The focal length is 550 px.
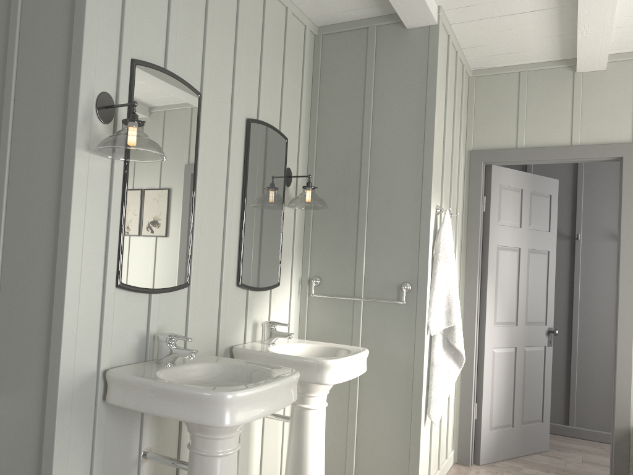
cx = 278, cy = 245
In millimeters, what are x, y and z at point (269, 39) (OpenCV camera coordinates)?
(-43, -1091, 2893)

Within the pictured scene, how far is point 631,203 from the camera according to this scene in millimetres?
3401

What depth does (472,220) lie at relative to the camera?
3842 mm

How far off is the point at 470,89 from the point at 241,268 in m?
2.35

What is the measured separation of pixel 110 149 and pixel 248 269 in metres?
1.06

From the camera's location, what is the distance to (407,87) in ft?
10.2

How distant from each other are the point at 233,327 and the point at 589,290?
11.4 ft

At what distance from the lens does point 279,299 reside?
308 cm

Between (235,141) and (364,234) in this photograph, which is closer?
(235,141)

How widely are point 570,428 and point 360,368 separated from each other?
9.84 feet

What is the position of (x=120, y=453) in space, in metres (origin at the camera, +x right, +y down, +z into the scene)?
(-0.58, 0.76, 2.01)

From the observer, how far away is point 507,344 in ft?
12.9

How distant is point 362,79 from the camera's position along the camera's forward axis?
3.23 meters

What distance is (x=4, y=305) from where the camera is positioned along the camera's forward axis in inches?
75.6

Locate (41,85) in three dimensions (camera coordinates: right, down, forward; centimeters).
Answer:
(-82, -56, 190)

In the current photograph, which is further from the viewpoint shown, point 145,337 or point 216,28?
point 216,28

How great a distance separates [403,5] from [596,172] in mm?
2820

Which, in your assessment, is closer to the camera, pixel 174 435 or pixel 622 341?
pixel 174 435

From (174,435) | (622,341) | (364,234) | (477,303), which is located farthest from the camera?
(477,303)

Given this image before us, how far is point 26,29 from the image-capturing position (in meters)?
1.95

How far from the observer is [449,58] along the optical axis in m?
3.26

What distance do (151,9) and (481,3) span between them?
1.86m

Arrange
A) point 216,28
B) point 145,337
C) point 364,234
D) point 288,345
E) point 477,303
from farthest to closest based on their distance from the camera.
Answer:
point 477,303, point 364,234, point 288,345, point 216,28, point 145,337
